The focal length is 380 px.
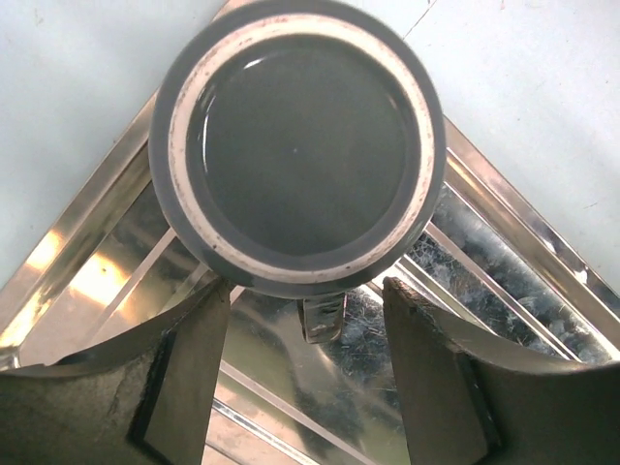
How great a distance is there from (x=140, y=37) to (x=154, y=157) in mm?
101

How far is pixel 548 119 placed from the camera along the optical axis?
196 mm

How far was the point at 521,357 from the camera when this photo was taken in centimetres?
6.8

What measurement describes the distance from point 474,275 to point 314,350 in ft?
0.32

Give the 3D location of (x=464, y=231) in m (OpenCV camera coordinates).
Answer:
(0.082, -0.002, 0.204)

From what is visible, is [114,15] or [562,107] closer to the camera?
[114,15]

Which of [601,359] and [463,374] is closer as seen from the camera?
[463,374]

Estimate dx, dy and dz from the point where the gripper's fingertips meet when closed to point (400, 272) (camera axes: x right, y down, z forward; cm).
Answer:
(4.9, 0.3, 5.6)

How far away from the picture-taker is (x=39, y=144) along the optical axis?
0.17 m

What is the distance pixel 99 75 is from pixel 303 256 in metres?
0.14

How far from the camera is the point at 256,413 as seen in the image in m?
0.21

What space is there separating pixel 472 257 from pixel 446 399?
141 mm

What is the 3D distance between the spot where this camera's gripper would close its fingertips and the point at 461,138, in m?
0.11

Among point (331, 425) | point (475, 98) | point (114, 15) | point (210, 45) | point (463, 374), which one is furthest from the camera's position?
point (331, 425)

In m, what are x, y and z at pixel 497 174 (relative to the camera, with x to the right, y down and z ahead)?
(0.095, -0.031, 0.194)

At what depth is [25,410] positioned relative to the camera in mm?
47

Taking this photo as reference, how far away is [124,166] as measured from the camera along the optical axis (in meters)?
0.17

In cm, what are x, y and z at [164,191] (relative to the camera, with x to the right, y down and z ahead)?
(-4.0, -1.2, 10.1)

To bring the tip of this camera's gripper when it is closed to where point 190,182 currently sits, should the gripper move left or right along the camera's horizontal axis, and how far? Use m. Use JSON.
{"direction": "left", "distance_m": 0.030}

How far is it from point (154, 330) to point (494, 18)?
201 mm

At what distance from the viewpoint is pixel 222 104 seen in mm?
97

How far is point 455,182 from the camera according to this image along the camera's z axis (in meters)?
0.20

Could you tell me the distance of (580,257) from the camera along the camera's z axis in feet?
0.70

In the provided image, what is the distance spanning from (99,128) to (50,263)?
0.07 metres

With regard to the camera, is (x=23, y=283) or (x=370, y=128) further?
(x=23, y=283)

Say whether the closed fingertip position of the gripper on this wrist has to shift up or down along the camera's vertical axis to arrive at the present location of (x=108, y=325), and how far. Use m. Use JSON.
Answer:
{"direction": "down", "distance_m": 0.028}

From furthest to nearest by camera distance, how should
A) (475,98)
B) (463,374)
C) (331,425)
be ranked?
1. (331,425)
2. (475,98)
3. (463,374)
